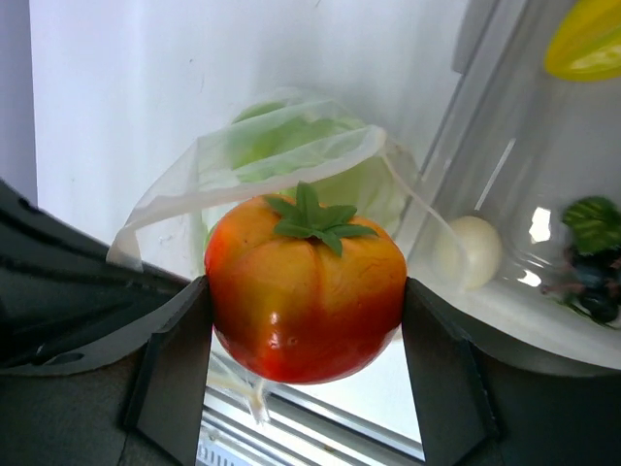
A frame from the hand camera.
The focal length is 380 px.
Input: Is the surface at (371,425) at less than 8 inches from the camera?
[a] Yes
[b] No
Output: [b]
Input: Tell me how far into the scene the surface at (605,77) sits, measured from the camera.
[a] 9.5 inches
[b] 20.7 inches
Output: [a]
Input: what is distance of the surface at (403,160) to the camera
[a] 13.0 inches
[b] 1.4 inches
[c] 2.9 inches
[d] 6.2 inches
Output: [a]
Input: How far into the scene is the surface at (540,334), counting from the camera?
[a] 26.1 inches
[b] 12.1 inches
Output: [b]
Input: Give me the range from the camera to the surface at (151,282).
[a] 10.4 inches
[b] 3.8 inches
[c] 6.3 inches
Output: [c]
